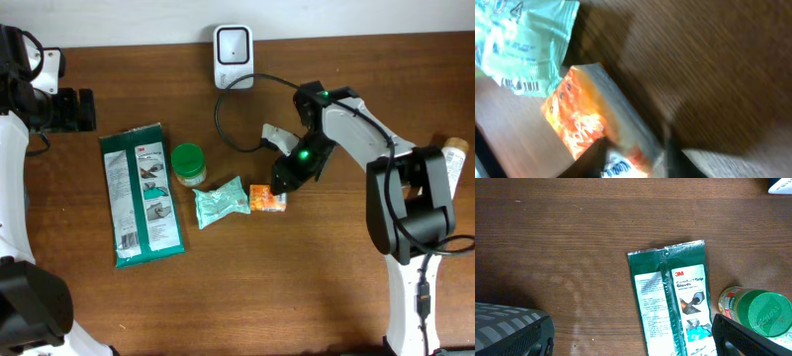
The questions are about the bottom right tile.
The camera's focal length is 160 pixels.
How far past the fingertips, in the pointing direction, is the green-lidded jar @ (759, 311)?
11 centimeters
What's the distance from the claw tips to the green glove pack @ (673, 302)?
21 centimeters
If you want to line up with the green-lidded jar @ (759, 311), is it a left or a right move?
right
